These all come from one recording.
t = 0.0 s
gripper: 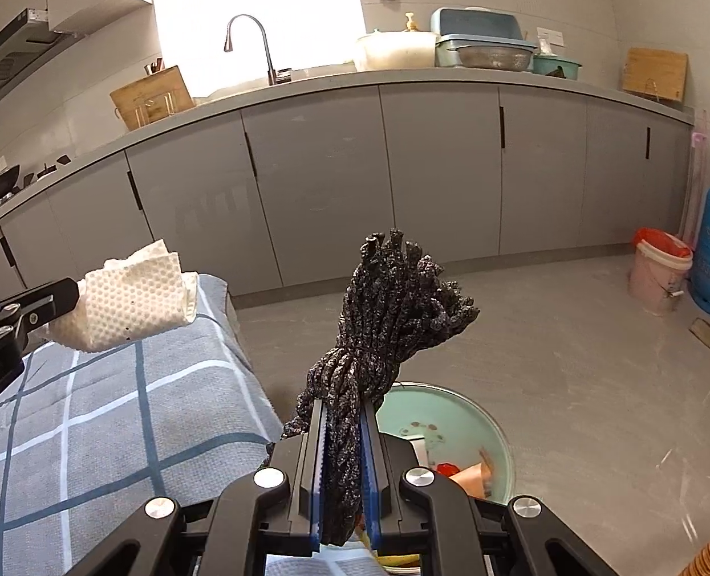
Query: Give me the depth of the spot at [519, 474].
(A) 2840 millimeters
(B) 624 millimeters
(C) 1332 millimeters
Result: (B) 624 millimeters
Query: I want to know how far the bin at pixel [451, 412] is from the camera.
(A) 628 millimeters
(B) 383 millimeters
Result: (B) 383 millimeters
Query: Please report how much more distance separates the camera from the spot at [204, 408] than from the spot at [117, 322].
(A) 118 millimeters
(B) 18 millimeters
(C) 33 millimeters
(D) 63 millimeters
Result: (A) 118 millimeters
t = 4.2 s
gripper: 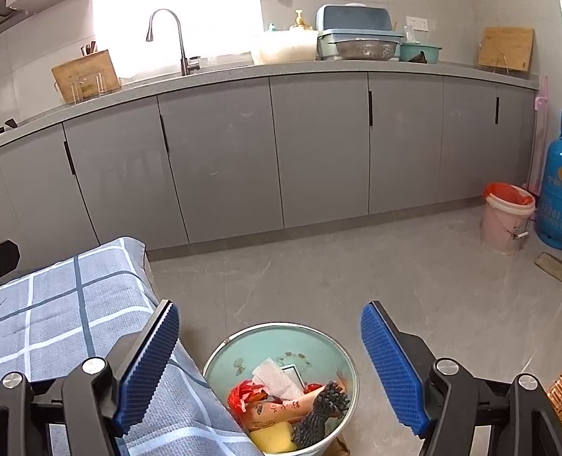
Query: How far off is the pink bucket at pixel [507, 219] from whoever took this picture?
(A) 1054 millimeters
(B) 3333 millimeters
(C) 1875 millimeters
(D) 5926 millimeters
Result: (A) 1054 millimeters
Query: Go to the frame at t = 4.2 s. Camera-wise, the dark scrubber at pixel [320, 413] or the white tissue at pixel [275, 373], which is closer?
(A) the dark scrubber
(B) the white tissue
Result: (A) the dark scrubber
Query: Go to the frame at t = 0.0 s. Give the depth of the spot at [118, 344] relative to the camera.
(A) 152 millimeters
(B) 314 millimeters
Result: (A) 152 millimeters
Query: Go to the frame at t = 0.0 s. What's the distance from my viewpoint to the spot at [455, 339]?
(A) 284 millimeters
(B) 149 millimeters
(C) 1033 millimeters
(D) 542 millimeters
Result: (C) 1033 millimeters
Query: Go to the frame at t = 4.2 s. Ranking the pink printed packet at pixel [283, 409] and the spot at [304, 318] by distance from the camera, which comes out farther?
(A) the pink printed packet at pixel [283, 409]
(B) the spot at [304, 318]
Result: (B) the spot at [304, 318]
